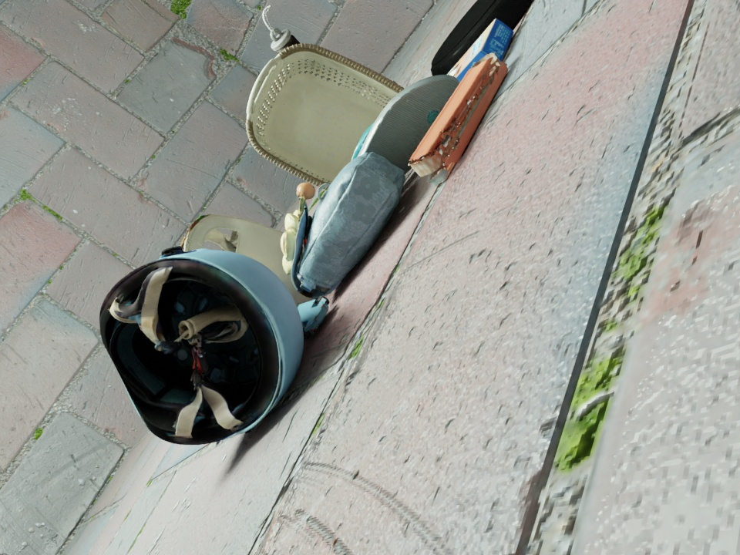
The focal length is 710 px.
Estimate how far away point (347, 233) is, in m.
0.827
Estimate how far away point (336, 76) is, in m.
1.145
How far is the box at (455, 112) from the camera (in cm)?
78.0
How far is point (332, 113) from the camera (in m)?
0.995
